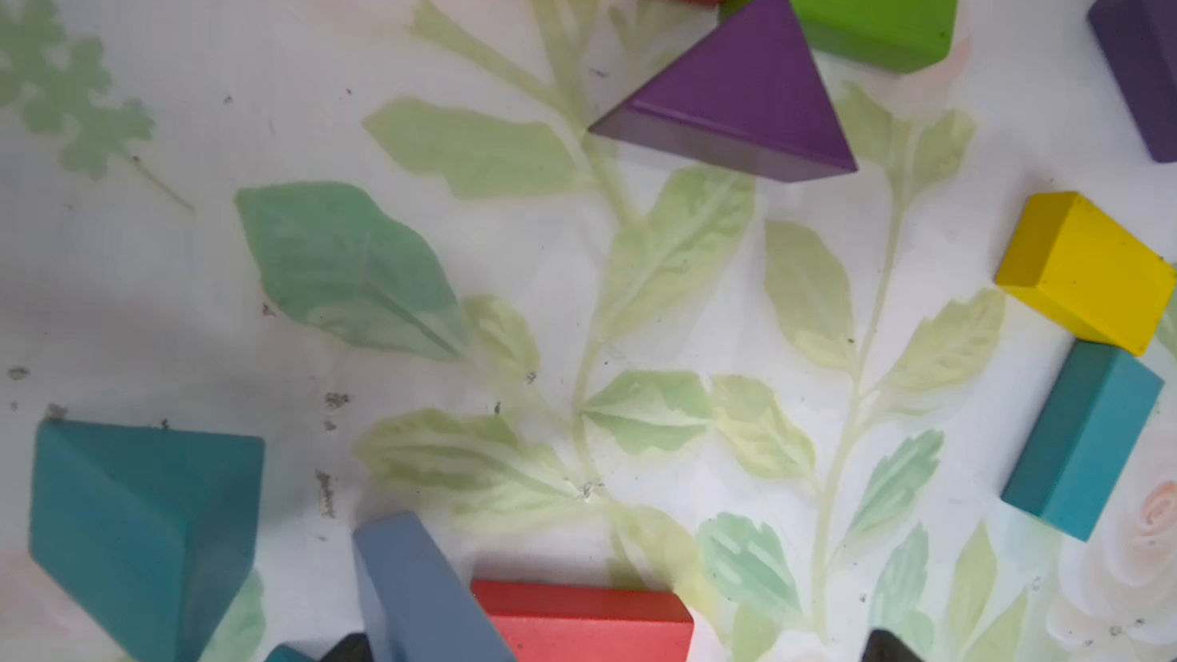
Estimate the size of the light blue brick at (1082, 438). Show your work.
Physical size ≈ 6.0 cm
Opposite edges: (1043, 519), (1125, 351)
Apparent size = √((1125 - 1043)² + (519 - 351)²) = 187 px
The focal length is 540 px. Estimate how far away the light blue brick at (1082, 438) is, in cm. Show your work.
Distance = focal length · physical size / apparent size = 540 · 6.0 / 187 = 17.3 cm
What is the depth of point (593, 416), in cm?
14.4
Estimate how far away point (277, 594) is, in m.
0.128
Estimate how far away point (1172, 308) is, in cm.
20.9
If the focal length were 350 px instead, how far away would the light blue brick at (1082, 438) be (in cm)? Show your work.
Distance = focal length · physical size / apparent size = 350 · 6.0 / 187 = 11.2 cm
